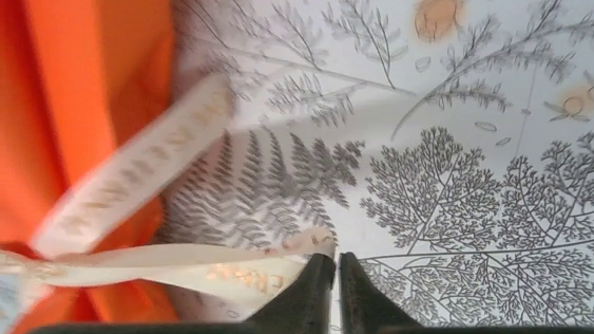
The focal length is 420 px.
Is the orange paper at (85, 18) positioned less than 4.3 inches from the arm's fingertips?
no
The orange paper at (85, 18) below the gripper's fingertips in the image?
no
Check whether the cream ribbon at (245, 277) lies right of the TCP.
no
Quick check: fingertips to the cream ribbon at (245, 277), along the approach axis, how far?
6 millimetres
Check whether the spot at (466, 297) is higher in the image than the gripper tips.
no
